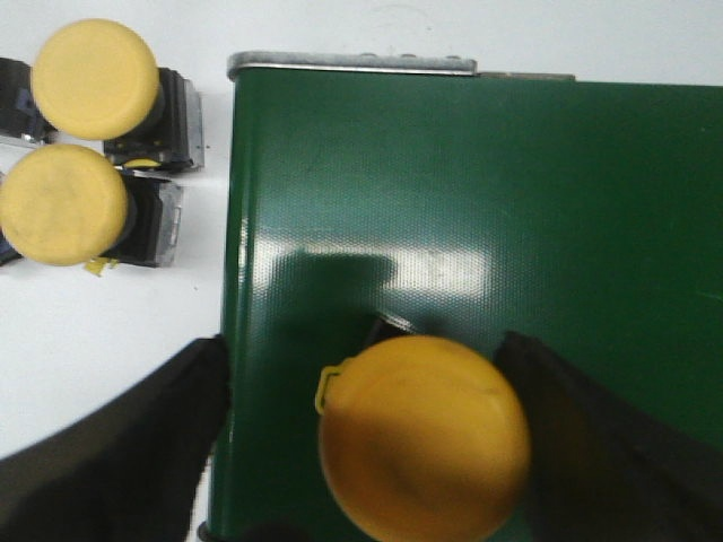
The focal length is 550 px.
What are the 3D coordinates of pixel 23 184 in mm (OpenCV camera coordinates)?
(-102, -18, 168)

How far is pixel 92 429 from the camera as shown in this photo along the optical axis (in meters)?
0.08

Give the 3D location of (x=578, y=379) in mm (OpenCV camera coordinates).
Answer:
(37, 23, 96)

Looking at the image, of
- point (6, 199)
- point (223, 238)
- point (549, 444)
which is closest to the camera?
point (549, 444)

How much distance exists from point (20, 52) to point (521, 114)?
0.22 metres

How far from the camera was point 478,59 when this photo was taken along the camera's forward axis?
9.82 inches

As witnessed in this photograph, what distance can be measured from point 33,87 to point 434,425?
158 millimetres

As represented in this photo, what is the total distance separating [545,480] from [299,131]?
0.12m

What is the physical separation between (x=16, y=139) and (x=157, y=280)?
7.8cm

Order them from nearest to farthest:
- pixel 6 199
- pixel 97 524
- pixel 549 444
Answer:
pixel 97 524, pixel 549 444, pixel 6 199

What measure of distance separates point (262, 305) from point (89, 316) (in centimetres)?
10.9

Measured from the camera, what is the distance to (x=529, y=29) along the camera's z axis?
25.1 centimetres

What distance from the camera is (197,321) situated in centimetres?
24.0

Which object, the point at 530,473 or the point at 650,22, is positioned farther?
the point at 650,22

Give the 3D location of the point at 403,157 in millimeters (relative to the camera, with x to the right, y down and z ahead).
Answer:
(13, -28, 177)

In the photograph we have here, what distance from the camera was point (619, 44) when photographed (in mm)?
251

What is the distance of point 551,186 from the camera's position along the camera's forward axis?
0.18m

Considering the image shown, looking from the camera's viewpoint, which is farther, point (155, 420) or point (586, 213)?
point (586, 213)

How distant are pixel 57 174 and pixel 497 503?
0.15m

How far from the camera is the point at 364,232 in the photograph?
17.5 centimetres

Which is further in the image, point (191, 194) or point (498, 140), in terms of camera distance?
point (191, 194)

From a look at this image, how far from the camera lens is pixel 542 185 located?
0.18 meters

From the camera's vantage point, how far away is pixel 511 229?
0.578 ft
